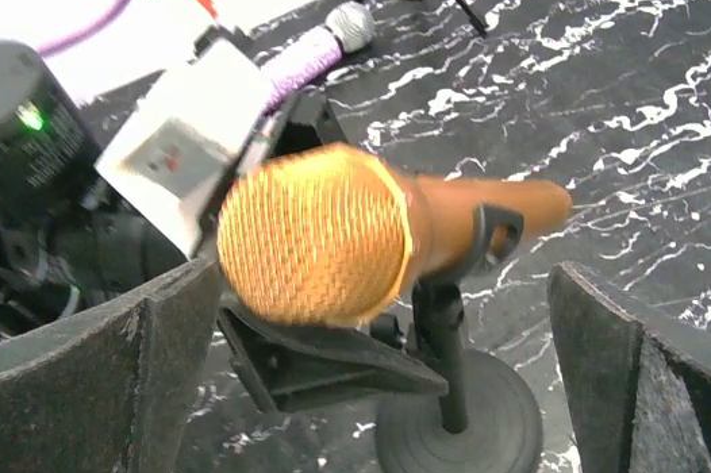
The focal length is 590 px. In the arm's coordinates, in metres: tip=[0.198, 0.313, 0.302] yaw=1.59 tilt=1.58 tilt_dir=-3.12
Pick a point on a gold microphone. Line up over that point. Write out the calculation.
Gold microphone: pixel (341, 227)
Going straight down, the gripper lands: below the picture
Offset right in the picture ≈ -0.007 m
Offset up in the picture ≈ 0.003 m
Picture right, in the arm's axes = (cos(yaw), sin(yaw)) = (cos(1.59), sin(1.59)) = (-0.019, 1.000)
Picture up, in the arm's axes = (-sin(yaw), cos(yaw)) = (-1.000, -0.019)
Move = offset right × picture right + offset up × picture up = -0.007 × (-0.019, 1.000) + 0.003 × (-1.000, -0.019) = (-0.003, -0.007) m
Goal = tip + move = (0.198, 0.313) + (-0.003, -0.007) = (0.195, 0.306) m
Distance to move = √((-0.003)² + (-0.007)²) = 0.008 m
Lined up to begin with (within 0.02 m)? 0.008 < 0.02, so yes
